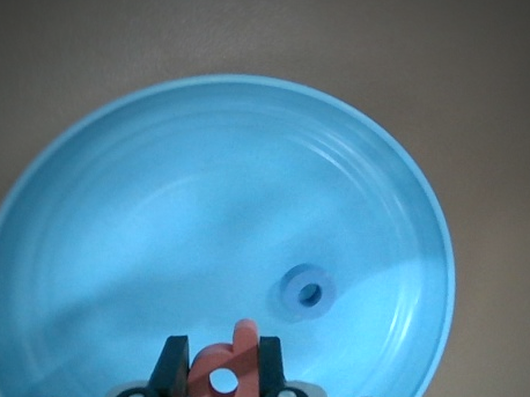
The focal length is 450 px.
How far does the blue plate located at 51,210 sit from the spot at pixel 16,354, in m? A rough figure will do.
Looks like 0.06 metres.
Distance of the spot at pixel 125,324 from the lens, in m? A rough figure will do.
About 0.20 metres.
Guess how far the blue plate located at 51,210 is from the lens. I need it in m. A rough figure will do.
Somewhere near 0.18 metres.
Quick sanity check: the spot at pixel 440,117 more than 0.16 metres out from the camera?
Yes.
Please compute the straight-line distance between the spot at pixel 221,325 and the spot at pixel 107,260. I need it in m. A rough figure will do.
About 0.06 metres.
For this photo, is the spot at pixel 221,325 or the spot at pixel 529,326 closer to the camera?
The spot at pixel 221,325 is in front.
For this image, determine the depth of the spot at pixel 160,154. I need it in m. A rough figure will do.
I'd estimate 0.18 metres.
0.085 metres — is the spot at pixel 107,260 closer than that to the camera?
No.
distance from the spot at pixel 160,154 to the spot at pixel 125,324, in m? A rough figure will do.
approx 0.08 metres
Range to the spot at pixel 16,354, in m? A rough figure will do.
It's 0.18 metres away.
